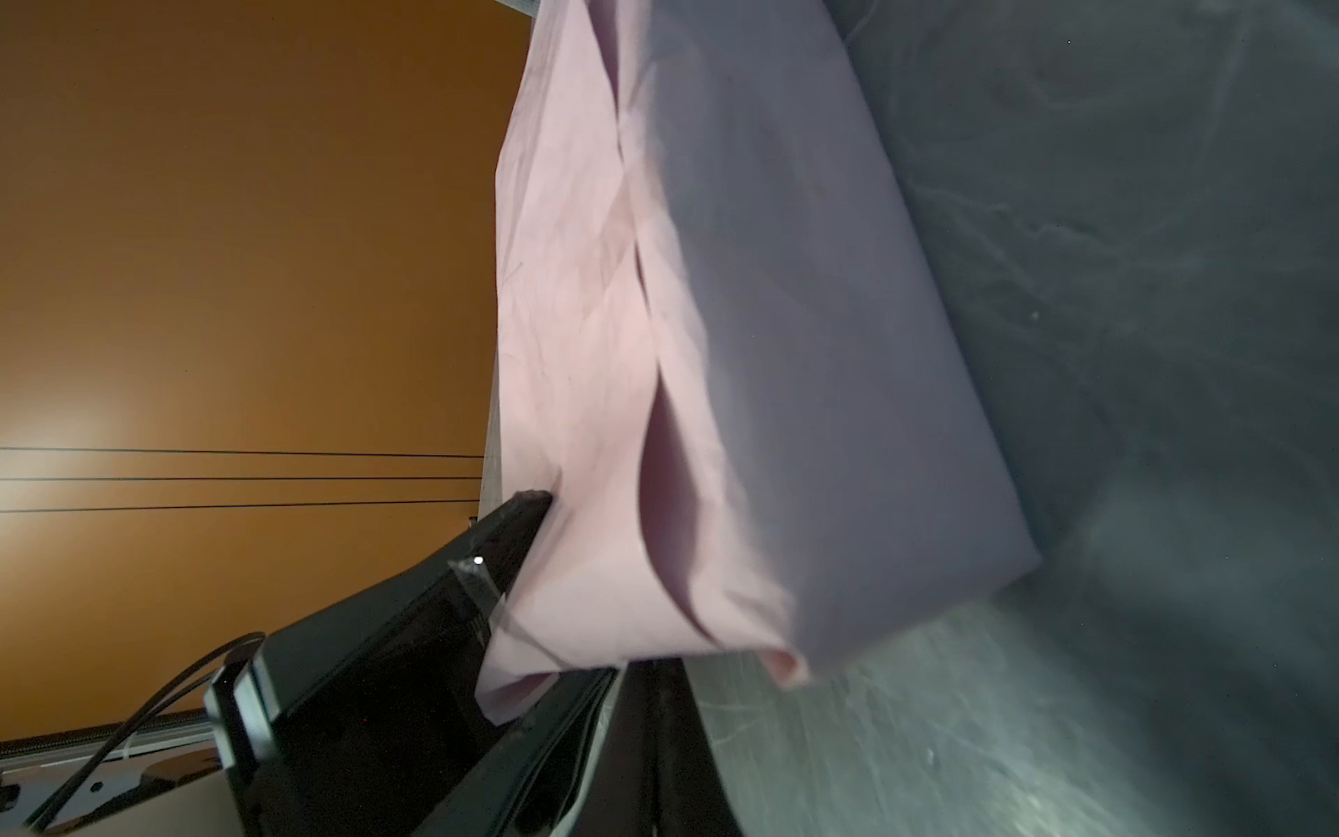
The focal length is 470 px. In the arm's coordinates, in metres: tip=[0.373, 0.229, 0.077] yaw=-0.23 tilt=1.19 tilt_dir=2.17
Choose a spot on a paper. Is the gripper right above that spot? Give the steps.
Paper: at (746, 423)
Spot straight below the gripper: (862, 632)
Error right in the image ≈ 0.050 m (measured in the arm's xy plane; from this camera angle, the point appears left of the landing spot)
Error up in the image ≈ 0.040 m
Image right, in the arm's axes = (cos(yaw), sin(yaw)) = (cos(-0.23), sin(-0.23)) = (0.974, -0.228)
Image up, in the arm's axes = (-sin(yaw), cos(yaw)) = (0.228, 0.974)
Move = error right * image right + error up * image up = 0.050 * (0.974, -0.228) + 0.040 * (0.228, 0.974) = (0.058, 0.028) m
Goal = tip + move = (0.373, 0.229) + (0.058, 0.028) = (0.431, 0.257) m
Length of the move = sqrt(0.058^2 + 0.028^2) = 0.064 m
Lined up (within 0.02 m)? 0.064 >= 0.02, so no
